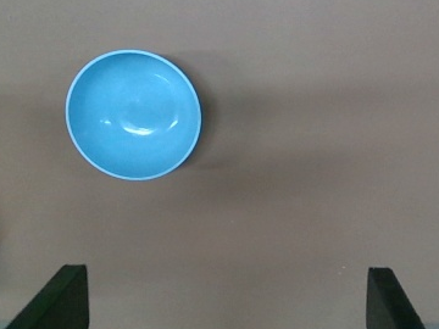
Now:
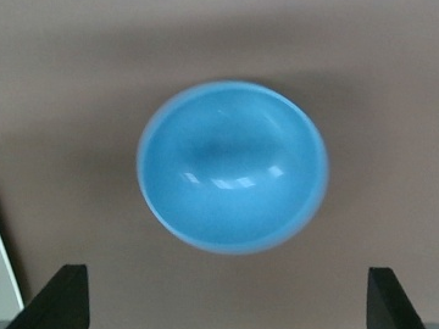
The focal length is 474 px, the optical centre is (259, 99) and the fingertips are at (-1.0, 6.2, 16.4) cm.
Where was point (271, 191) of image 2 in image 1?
[166, 137]
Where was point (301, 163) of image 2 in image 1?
[188, 117]
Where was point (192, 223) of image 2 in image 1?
[106, 158]
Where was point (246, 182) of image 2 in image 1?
[149, 129]
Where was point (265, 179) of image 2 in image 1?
[162, 128]
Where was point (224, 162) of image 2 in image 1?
[134, 114]
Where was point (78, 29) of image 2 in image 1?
[34, 16]
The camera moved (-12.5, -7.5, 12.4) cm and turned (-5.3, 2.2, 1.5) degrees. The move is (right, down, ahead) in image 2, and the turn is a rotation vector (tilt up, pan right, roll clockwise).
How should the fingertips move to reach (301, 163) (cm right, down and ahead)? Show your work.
Same point in image 1: (188, 117)
Lens distortion: small
Without the rotation = (188, 117) rotated by (5.3, -2.2, -1.5) degrees = (169, 75)
Shift in x = 169 - 301 = -132 px
Pixels from centre = 169 - 259 = -90 px
Depth = (focal length * move right - pixels from centre * move ahead) / shift = (474 * (-12.5) - (-90) * 12.4) / (-132) = (-5925 - (-1116)) / (-132) = -4809 / (-132) = 36.4 cm
Right of the camera = (x - centre x) * depth / focal length = (301 - 259) * 36.4 / 474 = 3.2 cm
Down from the camera = (y - centre y) * depth / focal length = (163 - 99) * 36.4 / 474 = 4.9 cm
From the fingertips = (right, down, depth) - fingertips = (3.2, 4.9, 36.4) - (-1.0, 6.2, 16.4) = (4.2, -1.3, 20.0) cm
Would closing now pinch that exact spot? no
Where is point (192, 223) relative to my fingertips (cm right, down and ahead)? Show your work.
Same point in image 1: (106, 158)
Lens distortion: small
Without the rotation = (106, 158) rotated by (5.3, -2.2, -1.5) degrees = (88, 119)
Shift in x = 88 - 192 = -104 px
Pixels from centre = 88 - 259 = -171 px
Depth = (focal length * move right - pixels from centre * move ahead) / shift = (474 * (-12.5) - (-171) * 12.4) / (-104) = (-5925 - (-2120.4)) / (-104) = -3804.6 / (-104) = 36.6 cm
Right of the camera = (x - centre x) * depth / focal length = (192 - 259) * 36.6 / 474 = -5.2 cm
Down from the camera = (y - centre y) * depth / focal length = (223 - 99) * 36.6 / 474 = 9.6 cm
From the fingertips = (right, down, depth) - fingertips = (-5.2, 9.6, 36.6) - (-1.0, 6.2, 16.4) = (-4.2, 3.4, 20.2) cm
Would closing now pinch that exact spot? no
